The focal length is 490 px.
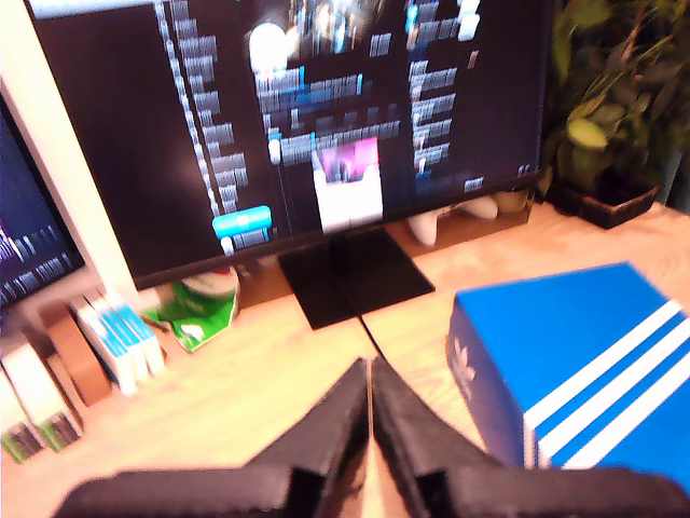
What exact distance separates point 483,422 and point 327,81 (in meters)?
0.389

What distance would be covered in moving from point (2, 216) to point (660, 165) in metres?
0.927

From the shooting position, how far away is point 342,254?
29.40 inches

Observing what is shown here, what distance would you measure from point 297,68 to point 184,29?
11.2 centimetres

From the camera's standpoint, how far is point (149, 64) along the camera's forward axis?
460 mm

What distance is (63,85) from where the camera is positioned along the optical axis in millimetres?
444

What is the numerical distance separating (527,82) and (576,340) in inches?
13.73

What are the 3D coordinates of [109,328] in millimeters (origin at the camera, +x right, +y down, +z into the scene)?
(-297, 72, 590)

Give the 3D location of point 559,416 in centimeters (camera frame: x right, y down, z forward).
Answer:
(15.7, 11.5, 38.2)

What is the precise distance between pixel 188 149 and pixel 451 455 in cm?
49.0

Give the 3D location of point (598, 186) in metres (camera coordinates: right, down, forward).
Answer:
(0.413, -0.142, 0.838)

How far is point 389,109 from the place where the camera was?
56.7cm

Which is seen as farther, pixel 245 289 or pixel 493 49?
pixel 245 289

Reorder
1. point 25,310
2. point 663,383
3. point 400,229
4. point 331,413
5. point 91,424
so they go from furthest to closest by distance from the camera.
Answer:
point 400,229
point 25,310
point 91,424
point 663,383
point 331,413

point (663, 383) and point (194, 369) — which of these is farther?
point (194, 369)

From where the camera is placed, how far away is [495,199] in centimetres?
82.7

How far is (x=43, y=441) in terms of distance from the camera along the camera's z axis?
51.0 centimetres

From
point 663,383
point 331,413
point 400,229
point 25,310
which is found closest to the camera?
point 331,413

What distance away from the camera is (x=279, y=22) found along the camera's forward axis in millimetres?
484

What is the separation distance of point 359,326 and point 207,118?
1.022 feet

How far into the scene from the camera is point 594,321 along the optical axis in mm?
462

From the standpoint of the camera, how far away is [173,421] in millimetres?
538
